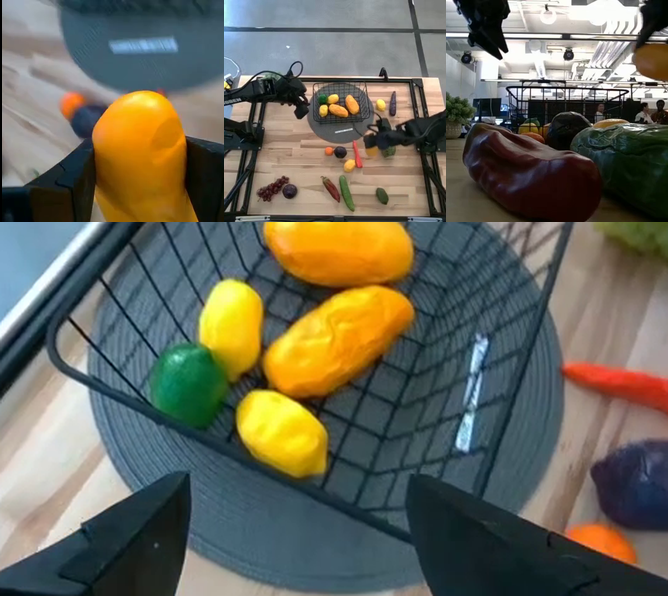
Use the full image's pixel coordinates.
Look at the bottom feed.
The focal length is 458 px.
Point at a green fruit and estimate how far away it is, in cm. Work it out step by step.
Pixel: (188, 382)
Endpoints: (156, 363), (222, 403)
Apparent span = sqrt((222 - 156)^2 + (403 - 363)^2) = 77 px
Physical span ≈ 5.0 cm
Distance = focal length * physical span / apparent span = 458 * 5.0 / 77 = 29.7 cm
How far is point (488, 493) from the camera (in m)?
0.322
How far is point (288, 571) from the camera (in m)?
0.307
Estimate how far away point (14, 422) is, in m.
0.340
